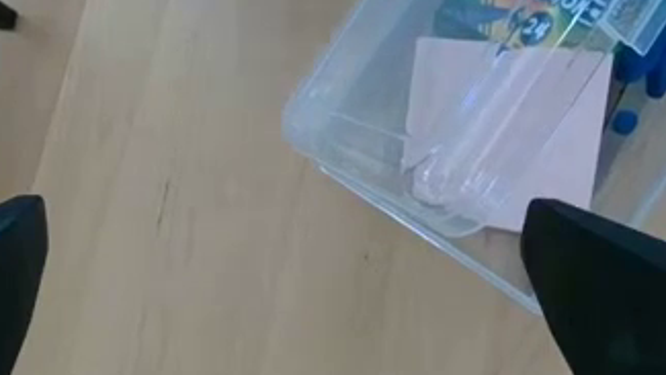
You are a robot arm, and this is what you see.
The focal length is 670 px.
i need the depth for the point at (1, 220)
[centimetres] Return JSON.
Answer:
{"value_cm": 8.9}
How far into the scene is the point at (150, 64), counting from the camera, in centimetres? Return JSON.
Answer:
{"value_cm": 33.7}
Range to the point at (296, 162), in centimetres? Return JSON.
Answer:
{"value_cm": 32.3}
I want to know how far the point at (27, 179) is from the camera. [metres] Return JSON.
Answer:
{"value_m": 0.335}
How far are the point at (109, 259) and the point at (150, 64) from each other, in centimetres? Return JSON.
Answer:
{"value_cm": 10.3}
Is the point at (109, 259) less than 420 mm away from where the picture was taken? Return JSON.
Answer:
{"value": true}
